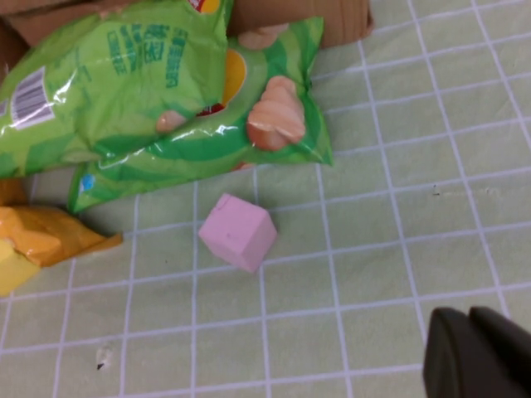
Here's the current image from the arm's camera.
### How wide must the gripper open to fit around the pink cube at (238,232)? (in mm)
48 mm.

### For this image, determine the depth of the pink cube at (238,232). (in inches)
12.6 in.

